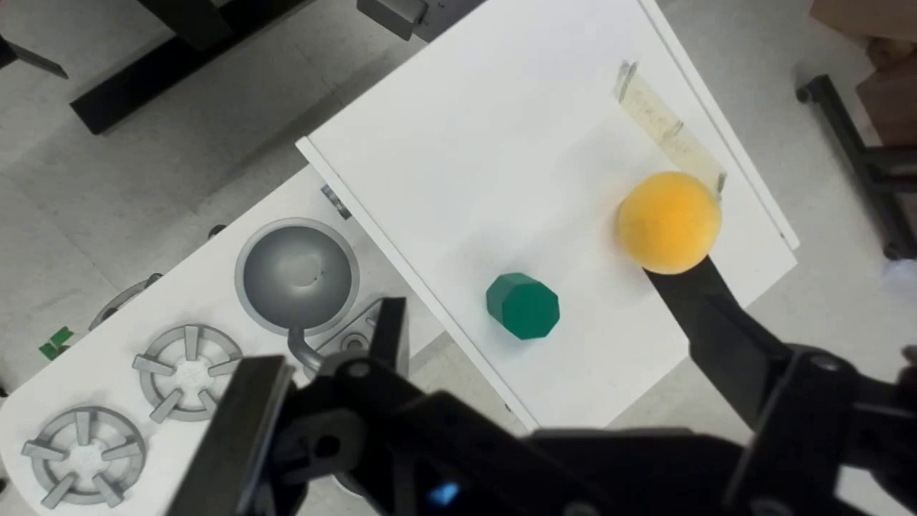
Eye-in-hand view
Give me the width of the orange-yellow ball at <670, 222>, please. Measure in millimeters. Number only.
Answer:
64
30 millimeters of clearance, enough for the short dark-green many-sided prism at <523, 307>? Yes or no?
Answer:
no
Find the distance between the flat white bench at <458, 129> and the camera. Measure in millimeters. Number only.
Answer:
352
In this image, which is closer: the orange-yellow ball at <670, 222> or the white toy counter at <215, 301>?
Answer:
orange-yellow ball
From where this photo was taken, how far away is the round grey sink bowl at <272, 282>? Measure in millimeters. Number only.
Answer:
717
